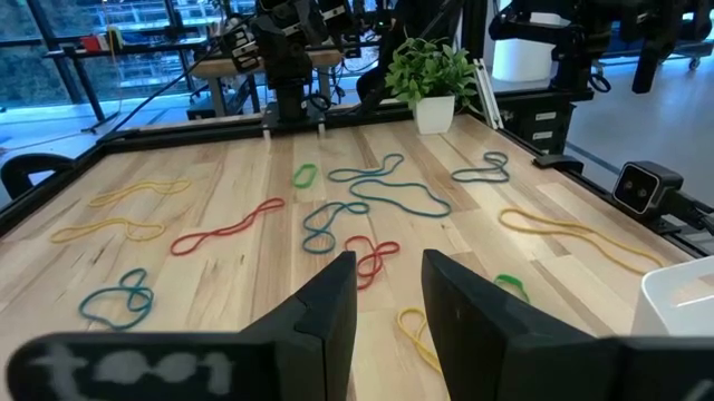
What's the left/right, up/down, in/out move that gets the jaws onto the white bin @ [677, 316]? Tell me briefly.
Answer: Should be 17.5cm to the right, 7.7cm down and 7.8cm forward.
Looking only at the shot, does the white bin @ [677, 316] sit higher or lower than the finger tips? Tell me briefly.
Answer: The white bin @ [677, 316] is lower in the shot.
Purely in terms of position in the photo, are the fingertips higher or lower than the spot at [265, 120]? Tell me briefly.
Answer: The fingertips are lower in the photo.
